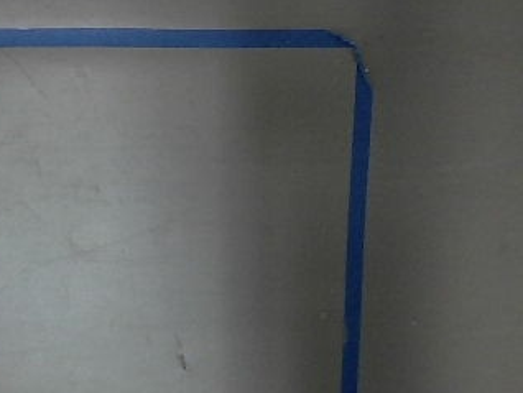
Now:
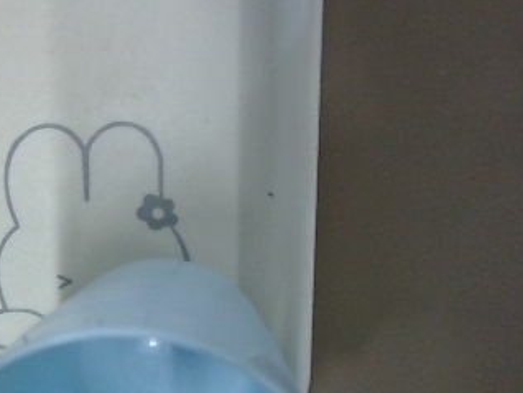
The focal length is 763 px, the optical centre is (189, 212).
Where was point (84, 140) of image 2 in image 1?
out of view
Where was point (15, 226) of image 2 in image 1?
out of view
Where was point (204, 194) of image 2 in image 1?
out of view
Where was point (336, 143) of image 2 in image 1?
out of view
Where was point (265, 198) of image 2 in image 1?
out of view
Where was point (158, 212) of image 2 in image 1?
out of view
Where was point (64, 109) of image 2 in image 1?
out of view
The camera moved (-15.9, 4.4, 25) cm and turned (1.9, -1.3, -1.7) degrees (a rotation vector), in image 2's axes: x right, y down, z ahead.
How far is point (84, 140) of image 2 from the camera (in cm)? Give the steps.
Same point in image 1: out of view, so can't triangulate
Estimated depth ≈ 19.9 cm
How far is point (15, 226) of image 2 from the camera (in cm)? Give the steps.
Same point in image 1: out of view, so can't triangulate
Estimated depth ≈ 20.4 cm
